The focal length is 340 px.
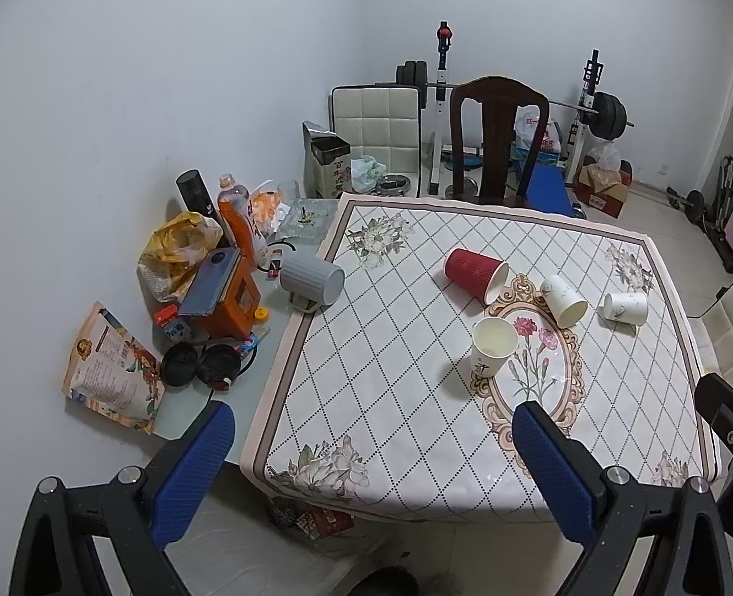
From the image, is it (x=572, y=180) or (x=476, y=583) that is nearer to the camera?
(x=476, y=583)

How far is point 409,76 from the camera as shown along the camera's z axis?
66.92 inches

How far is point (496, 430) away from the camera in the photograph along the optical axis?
481 millimetres

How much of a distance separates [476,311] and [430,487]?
0.340 m

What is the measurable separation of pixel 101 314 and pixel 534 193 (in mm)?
1999

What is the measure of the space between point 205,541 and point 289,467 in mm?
301

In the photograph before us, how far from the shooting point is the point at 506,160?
1291 millimetres

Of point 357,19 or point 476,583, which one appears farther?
point 357,19

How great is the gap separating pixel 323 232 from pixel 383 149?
0.894 metres

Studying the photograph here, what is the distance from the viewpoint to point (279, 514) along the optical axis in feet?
2.106

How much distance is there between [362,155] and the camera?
5.009ft

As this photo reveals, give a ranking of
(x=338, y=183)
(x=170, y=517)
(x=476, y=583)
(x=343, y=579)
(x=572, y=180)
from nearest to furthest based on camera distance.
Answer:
(x=170, y=517), (x=343, y=579), (x=476, y=583), (x=338, y=183), (x=572, y=180)

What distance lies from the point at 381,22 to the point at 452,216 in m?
1.863

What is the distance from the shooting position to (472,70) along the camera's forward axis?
1882 millimetres

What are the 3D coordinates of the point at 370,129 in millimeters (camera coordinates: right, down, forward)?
(17, -782, 1440)

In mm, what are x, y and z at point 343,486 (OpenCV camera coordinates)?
(-35, 279, 449)

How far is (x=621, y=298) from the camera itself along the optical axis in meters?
0.547

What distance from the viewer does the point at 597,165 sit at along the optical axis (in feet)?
5.980

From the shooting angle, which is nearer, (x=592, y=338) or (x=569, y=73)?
(x=592, y=338)

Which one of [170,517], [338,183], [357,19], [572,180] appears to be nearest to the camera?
[170,517]

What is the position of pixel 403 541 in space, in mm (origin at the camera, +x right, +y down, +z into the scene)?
(119, 793, 892)

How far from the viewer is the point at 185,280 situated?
595 mm

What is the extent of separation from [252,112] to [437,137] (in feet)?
6.036
